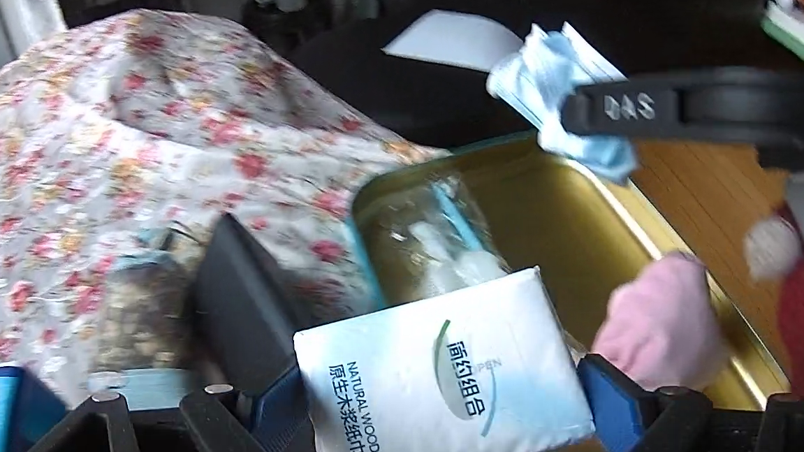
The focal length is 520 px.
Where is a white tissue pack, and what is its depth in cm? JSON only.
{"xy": [454, 385], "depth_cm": 12.2}
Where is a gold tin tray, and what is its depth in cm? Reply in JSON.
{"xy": [590, 235], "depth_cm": 37.0}
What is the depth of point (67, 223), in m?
0.35
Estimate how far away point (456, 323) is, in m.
0.13
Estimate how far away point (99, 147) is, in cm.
41.1
